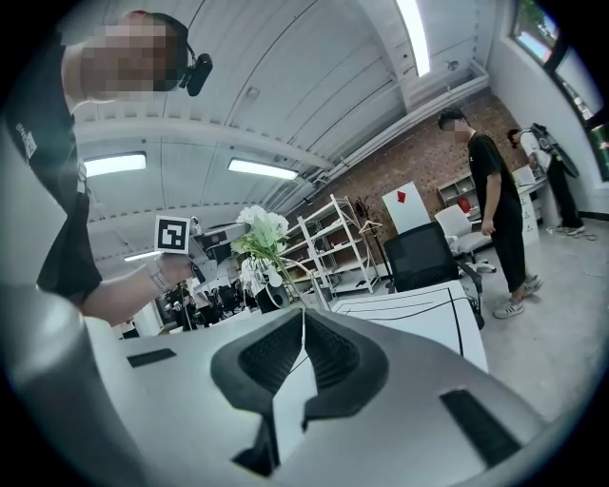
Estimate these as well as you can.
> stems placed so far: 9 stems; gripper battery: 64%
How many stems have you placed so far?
9 stems
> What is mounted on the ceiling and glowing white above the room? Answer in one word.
Lights
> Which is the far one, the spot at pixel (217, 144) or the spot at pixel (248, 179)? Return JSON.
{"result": "spot at pixel (248, 179)"}
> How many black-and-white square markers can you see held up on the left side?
There is one black-and-white square marker.
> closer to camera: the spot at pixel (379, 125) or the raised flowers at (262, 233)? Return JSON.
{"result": "raised flowers at (262, 233)"}
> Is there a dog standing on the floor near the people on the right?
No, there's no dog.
